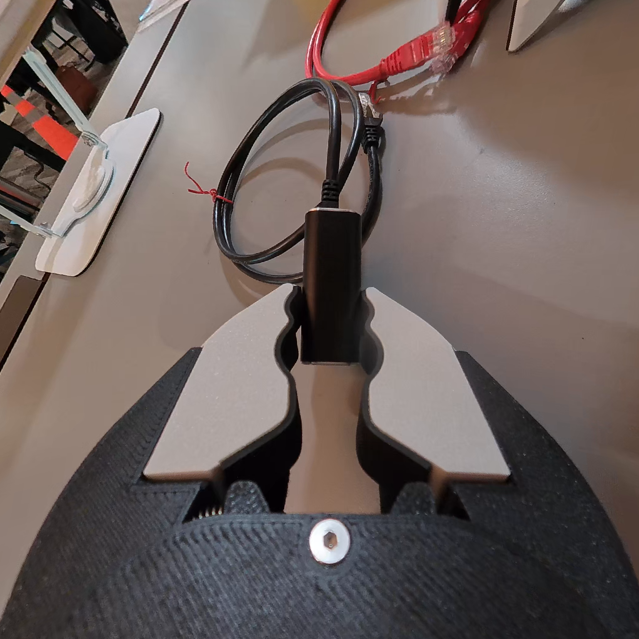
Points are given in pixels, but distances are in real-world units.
From the spot at (579, 26) to the spot at (287, 324) it is 8.0 inches.
A straight line from the spot at (502, 343) to the spot at (624, 459) would be 2.0 inches long.
The photo places the spot at (579, 26) at a depth of 6.0 inches.
From where the picture was taken, the spot at (287, 324) is about 4.1 inches away.
For the spot at (267, 562) versus the spot at (624, 459), closer to the camera is the spot at (267, 562).
The distance between the lens and the spot at (442, 187) is 6.6 inches.
Of the spot at (40, 479) and the spot at (502, 343), nearest the camera position is the spot at (502, 343).
